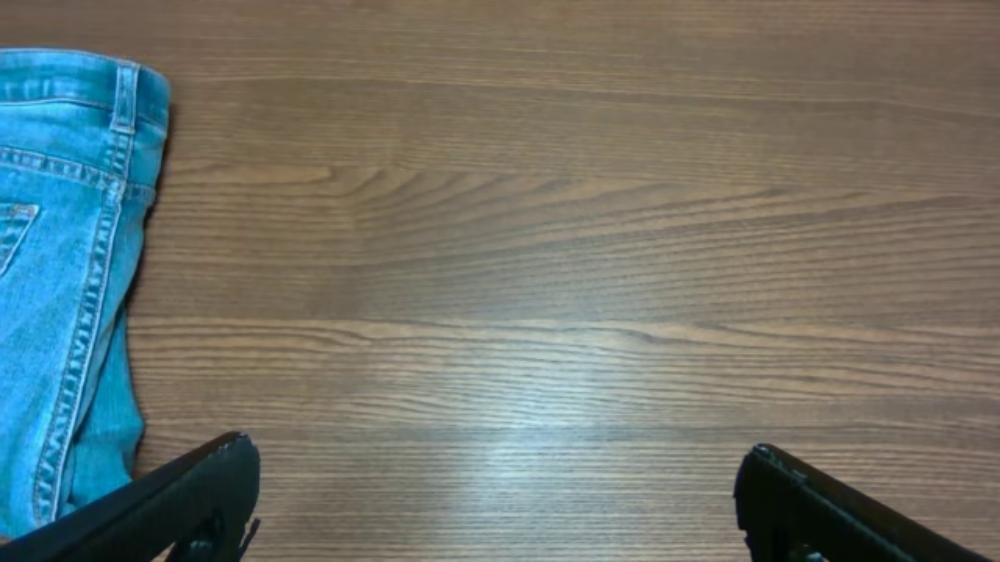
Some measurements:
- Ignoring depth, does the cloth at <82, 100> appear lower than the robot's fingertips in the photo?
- No.
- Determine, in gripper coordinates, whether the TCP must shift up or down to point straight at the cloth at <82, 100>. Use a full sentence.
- To aim directly at the cloth at <82, 100>, the end effector must shift, in its own frame, up.
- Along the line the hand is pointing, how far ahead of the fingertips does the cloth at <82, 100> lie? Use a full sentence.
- The axial distance from the jaws to the cloth at <82, 100> is 0.272 m.
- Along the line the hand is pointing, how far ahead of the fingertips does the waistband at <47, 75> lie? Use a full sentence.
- The axial distance from the jaws to the waistband at <47, 75> is 0.277 m.
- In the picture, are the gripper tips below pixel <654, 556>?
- No.
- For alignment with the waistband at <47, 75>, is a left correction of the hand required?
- Yes
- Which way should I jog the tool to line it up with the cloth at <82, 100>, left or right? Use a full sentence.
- Measured against the claw, the cloth at <82, 100> lies left.
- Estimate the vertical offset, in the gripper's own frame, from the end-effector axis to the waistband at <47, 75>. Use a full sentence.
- In the end effector's frame, the vertical correction needed to align with the waistband at <47, 75> is 0.049 m up.
